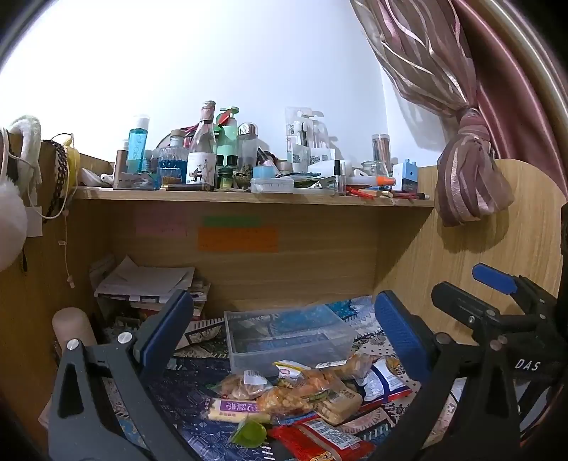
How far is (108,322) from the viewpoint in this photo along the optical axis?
35.8cm

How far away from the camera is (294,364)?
307 mm

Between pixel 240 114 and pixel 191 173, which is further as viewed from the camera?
pixel 240 114

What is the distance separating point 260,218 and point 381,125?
19.60 inches

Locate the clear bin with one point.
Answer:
[284, 337]

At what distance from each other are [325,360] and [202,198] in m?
0.379

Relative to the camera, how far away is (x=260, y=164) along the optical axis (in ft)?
1.466

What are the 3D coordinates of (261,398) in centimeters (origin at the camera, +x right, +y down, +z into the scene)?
(-3.2, 23.9, 23.9)

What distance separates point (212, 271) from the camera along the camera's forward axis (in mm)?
533

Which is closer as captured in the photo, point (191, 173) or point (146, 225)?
point (191, 173)

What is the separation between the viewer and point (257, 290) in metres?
0.566

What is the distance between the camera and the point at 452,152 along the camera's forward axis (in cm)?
26.1

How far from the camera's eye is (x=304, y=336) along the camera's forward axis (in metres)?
0.495

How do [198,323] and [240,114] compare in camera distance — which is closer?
[198,323]

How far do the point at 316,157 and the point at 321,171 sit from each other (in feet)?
0.340

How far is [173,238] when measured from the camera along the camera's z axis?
0.500 m

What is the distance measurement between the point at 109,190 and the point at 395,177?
23.75 inches

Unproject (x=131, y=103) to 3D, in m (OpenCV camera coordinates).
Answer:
(-0.430, -0.356, 0.428)
